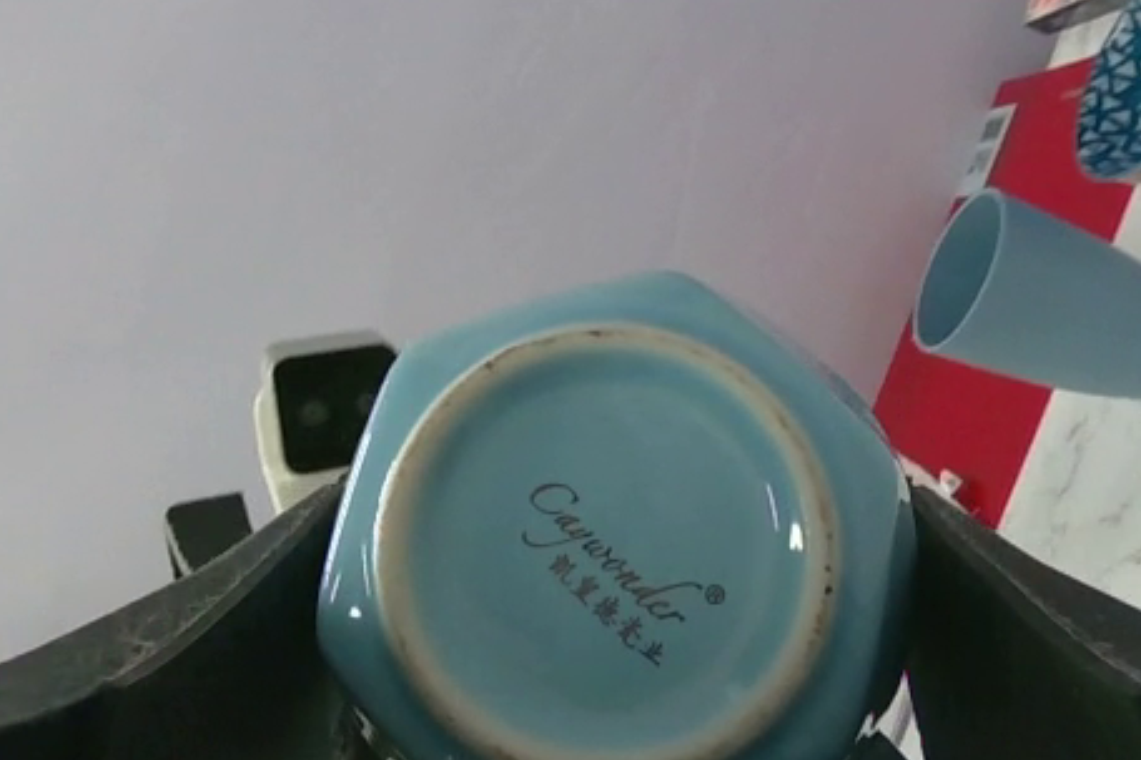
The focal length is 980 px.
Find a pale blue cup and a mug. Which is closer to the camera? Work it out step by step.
Pale blue cup: pixel (1031, 299), depth ≈ 40.7 cm
Mug: pixel (625, 558), depth ≈ 9.7 cm
Comparison: 9.7 < 40.7
Closer to the camera: mug
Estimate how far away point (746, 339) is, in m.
0.10
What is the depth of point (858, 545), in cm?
9.9
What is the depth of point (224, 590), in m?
0.10
